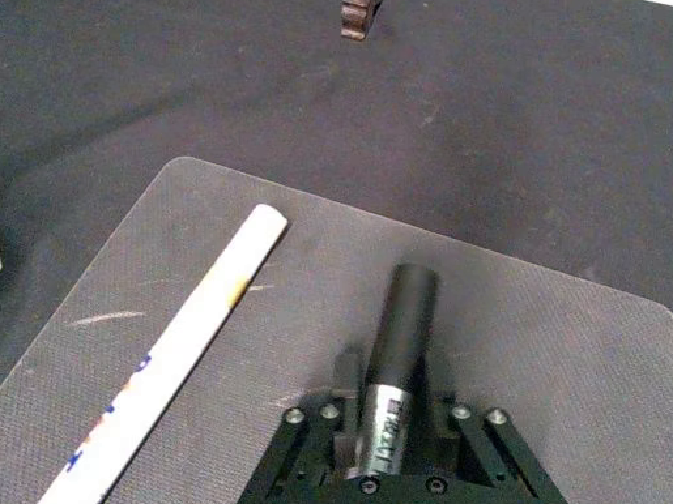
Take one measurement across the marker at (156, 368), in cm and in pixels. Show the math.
True size: about 1.6 cm
Endpoints: (142, 358), (179, 385)
Size in pixels = sqrt((179 - 142)^2 + (385 - 358)^2) = 46 px
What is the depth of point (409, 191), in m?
0.231
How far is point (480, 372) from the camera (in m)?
0.186
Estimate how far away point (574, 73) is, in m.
0.275
